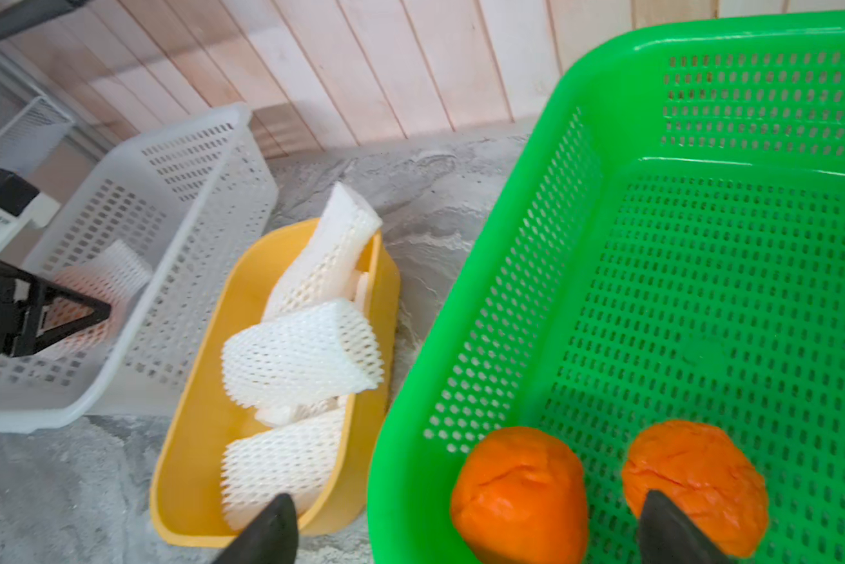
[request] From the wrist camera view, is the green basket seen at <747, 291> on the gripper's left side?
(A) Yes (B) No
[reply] (B)
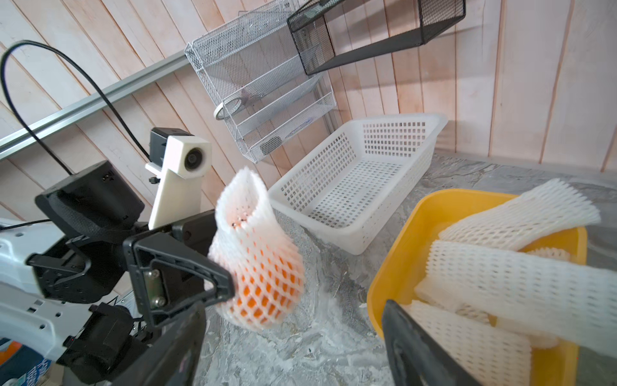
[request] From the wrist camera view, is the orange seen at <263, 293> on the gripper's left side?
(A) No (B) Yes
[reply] (B)
